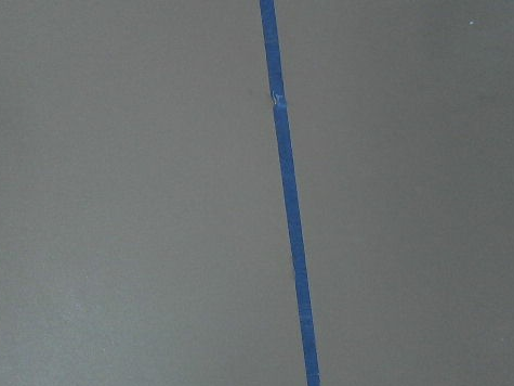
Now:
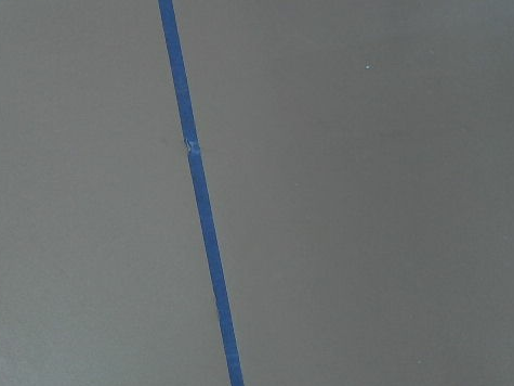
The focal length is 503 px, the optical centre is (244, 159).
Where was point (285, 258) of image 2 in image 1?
[367, 221]
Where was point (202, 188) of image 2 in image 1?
[286, 143]
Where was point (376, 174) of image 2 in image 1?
[471, 138]
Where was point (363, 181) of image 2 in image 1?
[456, 145]
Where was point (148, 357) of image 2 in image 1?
[221, 311]
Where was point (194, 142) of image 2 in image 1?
[280, 95]
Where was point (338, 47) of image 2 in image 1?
[440, 0]
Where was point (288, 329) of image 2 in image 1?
[365, 294]
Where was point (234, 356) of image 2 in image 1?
[308, 317]
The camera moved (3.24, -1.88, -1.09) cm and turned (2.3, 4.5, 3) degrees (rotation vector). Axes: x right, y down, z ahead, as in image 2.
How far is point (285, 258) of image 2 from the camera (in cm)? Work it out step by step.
In image 1: (367, 221)
Lens distortion: small
Without the rotation = (367, 221) rotated by (-2.3, -4.5, -3) degrees = (330, 235)
Parallax in x = 330 - 285 = 45 px
Pixels from centre = 330 - 244 = 86 px
Depth = (focal length * move right - pixels from centre * move ahead) / parallax = (503 * 3.24 - 86 * (-1.09)) / 45 = (1629.72 - (-93.74)) / 45 = 1723.46 / 45 = 38.3 cm
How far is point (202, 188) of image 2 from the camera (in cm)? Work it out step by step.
In image 1: (286, 143)
Lens distortion: small
Without the rotation = (286, 143) rotated by (-2.3, -4.5, -3) degrees = (246, 162)
Parallax in x = 246 - 202 = 44 px
Pixels from centre = 246 - 244 = 2 px
Depth = (focal length * move right - pixels from centre * move ahead) / parallax = (503 * 3.24 - 2 * (-1.09)) / 44 = (1629.72 - (-2.18)) / 44 = 1631.9 / 44 = 37.1 cm
